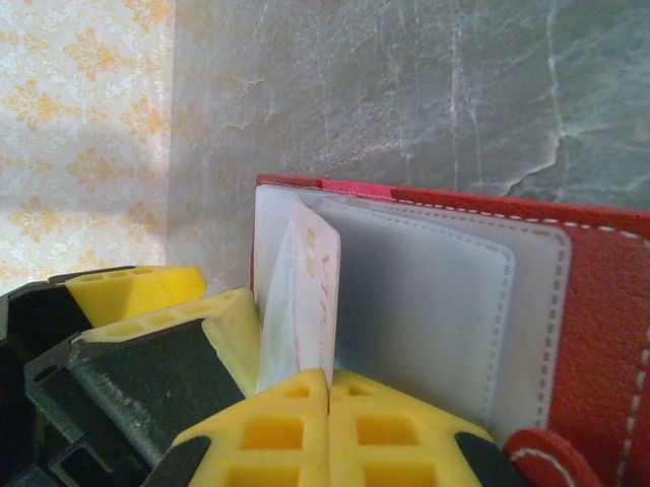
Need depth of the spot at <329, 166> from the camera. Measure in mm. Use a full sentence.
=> The spot at <329, 166> appears at a camera distance of 132 mm.
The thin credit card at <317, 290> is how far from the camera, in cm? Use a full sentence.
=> The camera is separated from the thin credit card at <317, 290> by 8.9 cm.
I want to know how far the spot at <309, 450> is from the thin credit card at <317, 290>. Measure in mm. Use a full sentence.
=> Measured point to point, the spot at <309, 450> and the thin credit card at <317, 290> are 36 mm apart.
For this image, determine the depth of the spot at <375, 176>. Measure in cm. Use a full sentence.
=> In this image, the depth of the spot at <375, 176> is roughly 10.9 cm.
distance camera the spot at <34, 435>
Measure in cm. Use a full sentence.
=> The spot at <34, 435> has a depth from the camera of 11.8 cm.
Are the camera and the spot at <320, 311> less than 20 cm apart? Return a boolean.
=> True
